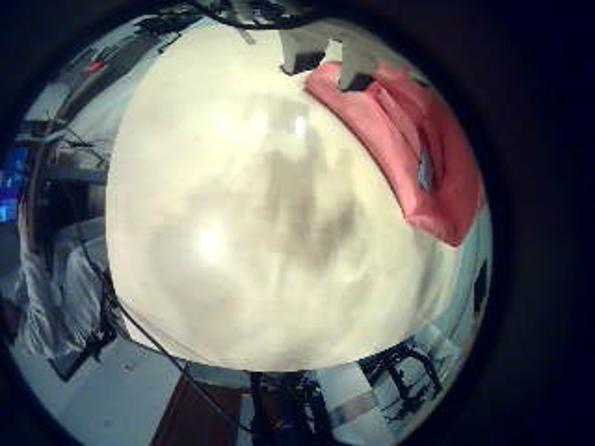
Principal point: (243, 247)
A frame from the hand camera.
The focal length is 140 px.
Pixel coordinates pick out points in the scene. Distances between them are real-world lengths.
The distance from point (134, 354) to point (311, 266) is 1.673 m.
From the lens, point (311, 266) is about 0.135 m away.
The distance between the camera and point (289, 192) comes out to 0.121 m.
The distance between the lens and point (339, 275) is 0.135 m.
The distance from the camera to point (134, 354) is 0.882 m.
